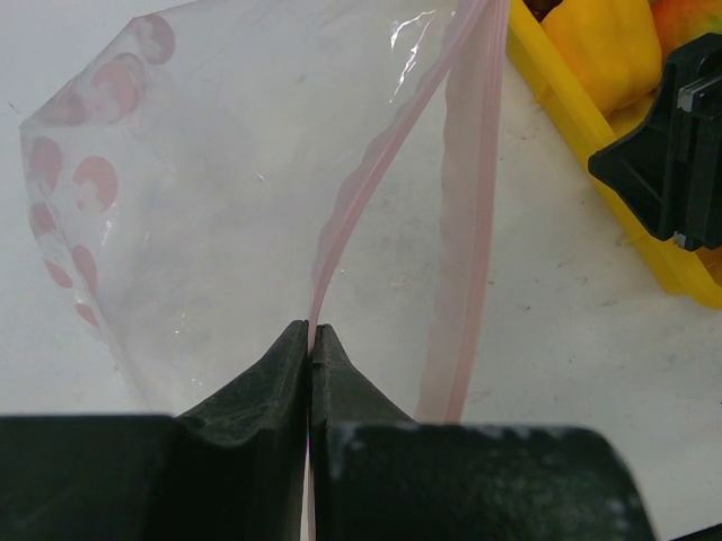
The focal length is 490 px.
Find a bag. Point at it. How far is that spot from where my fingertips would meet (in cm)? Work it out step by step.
Where the fingertips would meet: at (313, 332), depth ≈ 14.9 cm
Bag: at (214, 147), depth ≈ 41.3 cm
Forward = object depth − fingertip depth = 41.3 − 14.9 = 26.4 cm
Right of the fingertips ≈ -9.2 cm
Down from the fingertips ≈ -12.7 cm
Straight-line distance = √(forward² + right² + down²) = √(26.4² + (-9.2)² + (-12.7)²) = 30.7 cm
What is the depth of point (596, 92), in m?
0.330
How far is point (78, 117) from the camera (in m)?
0.437
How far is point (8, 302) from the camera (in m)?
0.415
